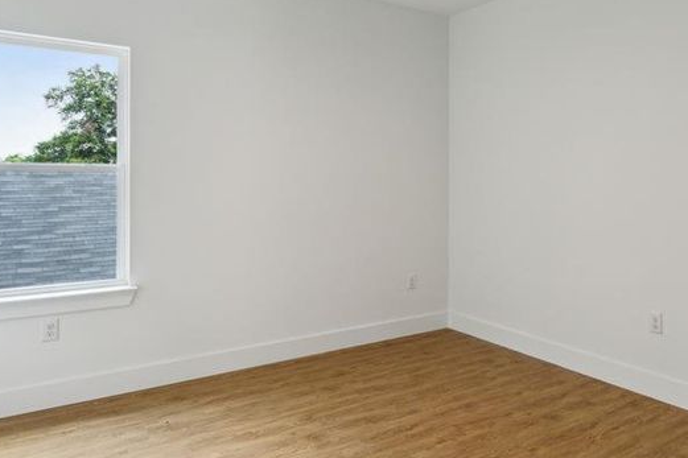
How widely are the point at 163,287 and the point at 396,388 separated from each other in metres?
1.62

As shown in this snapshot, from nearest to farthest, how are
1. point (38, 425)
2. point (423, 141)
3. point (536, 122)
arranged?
point (38, 425) < point (536, 122) < point (423, 141)

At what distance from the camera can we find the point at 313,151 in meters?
4.41

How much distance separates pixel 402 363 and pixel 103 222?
217 centimetres

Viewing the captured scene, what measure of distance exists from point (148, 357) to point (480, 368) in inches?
85.0

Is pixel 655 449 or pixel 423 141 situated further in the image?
pixel 423 141

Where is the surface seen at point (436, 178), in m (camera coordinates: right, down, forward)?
(0.82, -0.44, 5.00)

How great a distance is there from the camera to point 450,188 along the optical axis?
5.05 m

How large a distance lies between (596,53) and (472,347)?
238 cm

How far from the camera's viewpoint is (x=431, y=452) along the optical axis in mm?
2894

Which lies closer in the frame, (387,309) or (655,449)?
(655,449)

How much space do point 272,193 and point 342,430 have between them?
1.79 metres

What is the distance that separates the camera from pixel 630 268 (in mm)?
3480

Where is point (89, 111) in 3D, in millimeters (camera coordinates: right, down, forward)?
(-1530, -732, 3759)

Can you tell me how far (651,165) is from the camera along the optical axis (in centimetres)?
331

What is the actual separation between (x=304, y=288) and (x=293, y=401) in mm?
1013

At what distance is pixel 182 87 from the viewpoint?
392 centimetres

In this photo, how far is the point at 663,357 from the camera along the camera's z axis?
3315 mm

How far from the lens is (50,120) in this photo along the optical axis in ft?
12.0

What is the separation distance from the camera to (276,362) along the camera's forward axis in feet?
14.2

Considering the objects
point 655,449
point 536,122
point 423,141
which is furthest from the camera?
point 423,141

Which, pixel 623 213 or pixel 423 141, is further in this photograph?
pixel 423 141

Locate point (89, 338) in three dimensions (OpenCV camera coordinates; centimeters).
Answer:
(-147, 63, 376)
